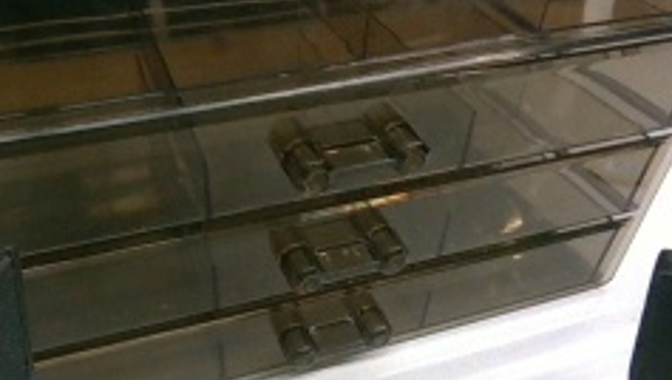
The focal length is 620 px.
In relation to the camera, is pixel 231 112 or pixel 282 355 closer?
pixel 231 112

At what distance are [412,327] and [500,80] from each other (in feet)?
0.296

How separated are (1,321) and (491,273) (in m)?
0.167

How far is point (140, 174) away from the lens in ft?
0.461

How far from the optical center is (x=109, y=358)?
168mm

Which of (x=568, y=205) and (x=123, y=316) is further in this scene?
(x=568, y=205)

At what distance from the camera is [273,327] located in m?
0.184

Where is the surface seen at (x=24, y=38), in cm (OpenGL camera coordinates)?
(-11.6, 5.7, -22.2)

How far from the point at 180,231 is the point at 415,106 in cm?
6.7

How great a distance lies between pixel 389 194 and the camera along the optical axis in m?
0.172

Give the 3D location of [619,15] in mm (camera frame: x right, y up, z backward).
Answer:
(87, 53, -205)

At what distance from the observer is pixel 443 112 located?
16.3 centimetres

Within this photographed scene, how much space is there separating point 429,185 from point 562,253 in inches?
2.82

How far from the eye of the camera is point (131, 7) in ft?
0.776

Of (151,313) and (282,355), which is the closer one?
(151,313)

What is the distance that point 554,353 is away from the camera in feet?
0.712

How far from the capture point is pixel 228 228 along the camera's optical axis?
0.519 feet

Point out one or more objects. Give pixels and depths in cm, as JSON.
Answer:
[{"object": "drawer box", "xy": [239, 148], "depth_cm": 14.6}, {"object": "small handle", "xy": [350, 148], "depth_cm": 15.4}]
